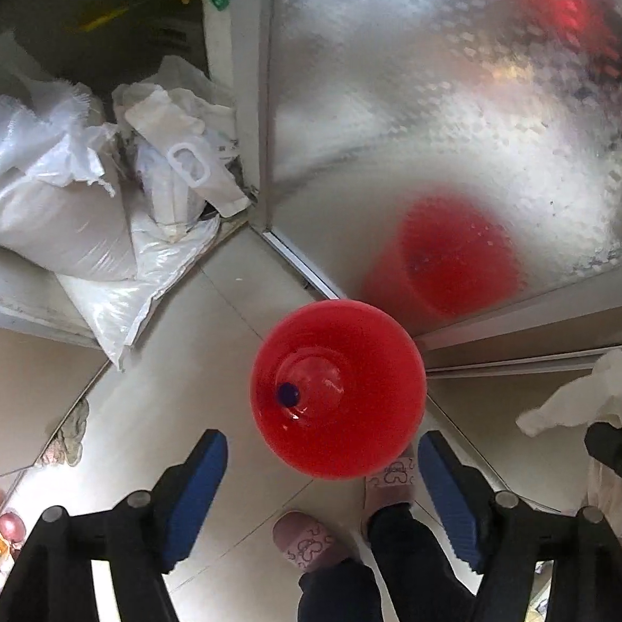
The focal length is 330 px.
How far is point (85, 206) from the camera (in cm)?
27.8
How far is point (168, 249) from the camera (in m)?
0.462
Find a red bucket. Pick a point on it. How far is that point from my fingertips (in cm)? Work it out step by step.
Where the fingertips would meet: pixel (319, 431), depth ≈ 13.1 cm
Red bucket: pixel (337, 380), depth ≈ 58.4 cm
Forward = object depth − fingertip depth = 58.4 − 13.1 = 45.3 cm
Right of the fingertips ≈ 3.1 cm
Down from the fingertips ≈ 2.6 cm
Distance = √(forward² + right² + down²) = √(45.3² + 3.1² + 2.6²) = 45.5 cm
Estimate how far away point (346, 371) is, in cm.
57.5
